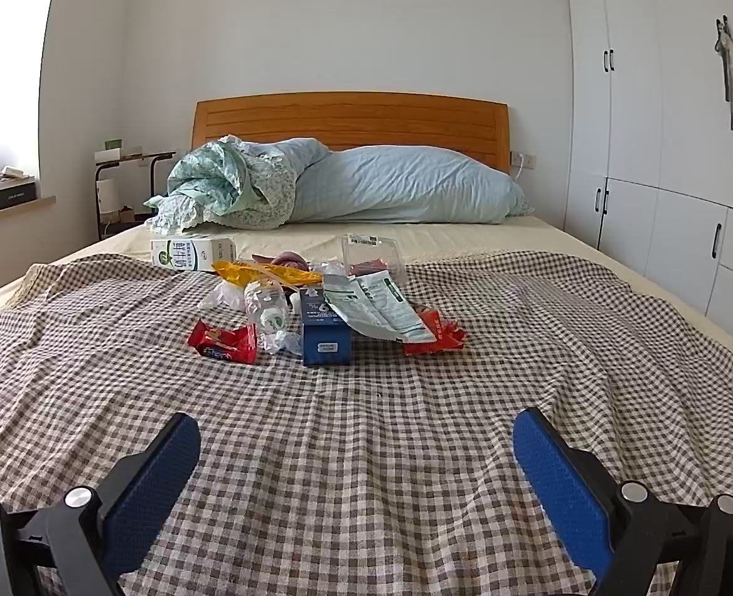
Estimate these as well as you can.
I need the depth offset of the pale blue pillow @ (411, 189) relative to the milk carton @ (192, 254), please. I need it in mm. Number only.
563

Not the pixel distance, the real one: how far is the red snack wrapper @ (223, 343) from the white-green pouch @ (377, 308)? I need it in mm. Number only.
213

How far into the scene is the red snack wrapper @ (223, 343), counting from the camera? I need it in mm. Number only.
487

